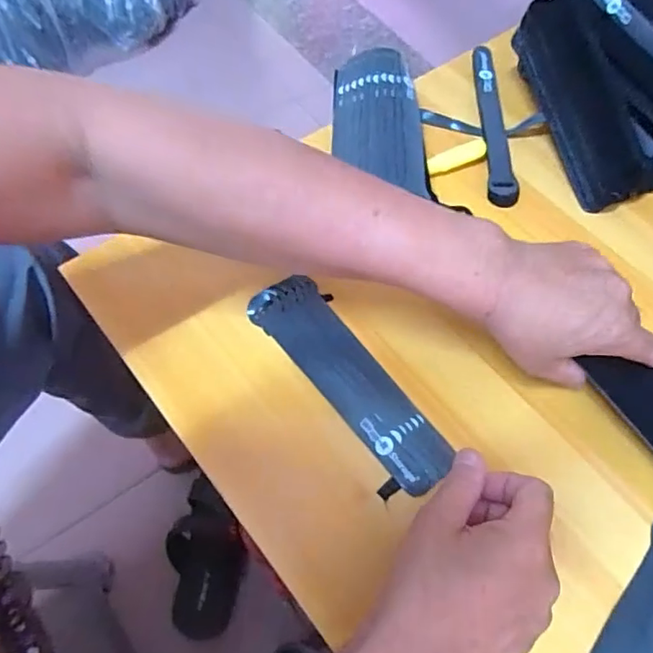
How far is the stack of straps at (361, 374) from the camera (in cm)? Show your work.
Edges: (269, 286), (438, 484)
Actual size ≈ 19.6 cm
Size in the image = sqrt((438 - 269)^2 + (484 - 286)^2) = 260 px
Focal length ≈ 540 px
Depth = focal length * actual size / size in the image = 540 * 19.6 / 260 = 40.7 cm
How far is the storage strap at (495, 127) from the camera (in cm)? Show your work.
Edges: (485, 46), (505, 208)
Actual size ≈ 15.9 cm
Size in the image = sqrt((505 - 485)^2 + (208 - 46)^2) = 163 px
Depth = focal length * actual size / size in the image = 540 * 15.9 / 163 = 52.7 cm
